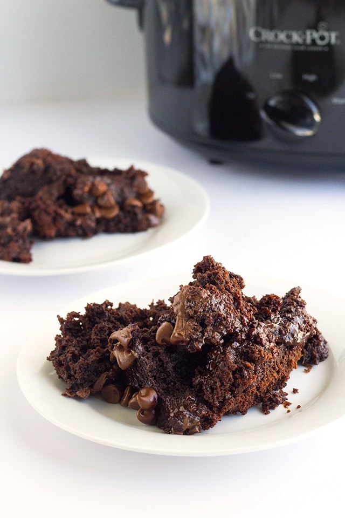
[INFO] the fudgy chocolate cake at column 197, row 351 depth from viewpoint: 56 centimeters
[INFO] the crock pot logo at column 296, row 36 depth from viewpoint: 77 centimeters
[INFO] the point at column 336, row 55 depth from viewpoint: 78 centimeters
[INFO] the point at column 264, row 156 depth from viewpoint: 83 centimeters
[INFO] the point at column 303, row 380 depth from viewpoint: 58 centimeters
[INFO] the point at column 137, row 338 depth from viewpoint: 56 centimeters
